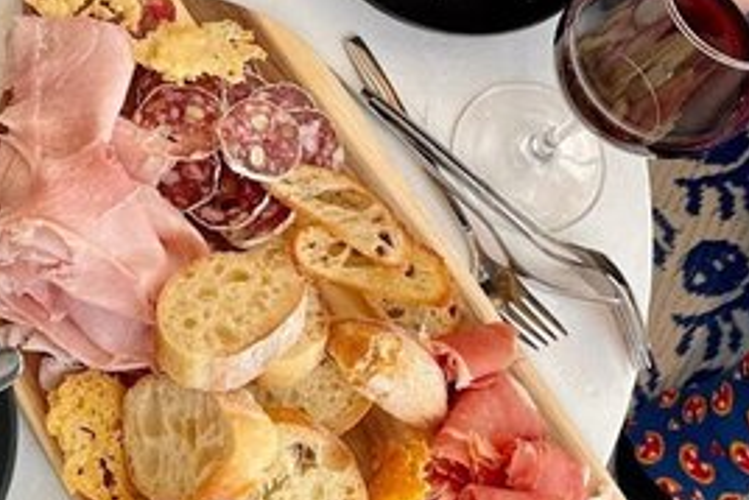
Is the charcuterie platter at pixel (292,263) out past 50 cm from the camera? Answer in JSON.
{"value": true}

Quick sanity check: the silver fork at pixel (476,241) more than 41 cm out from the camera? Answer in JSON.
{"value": true}

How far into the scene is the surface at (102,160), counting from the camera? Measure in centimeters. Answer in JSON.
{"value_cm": 93.2}

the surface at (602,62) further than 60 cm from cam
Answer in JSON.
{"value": true}

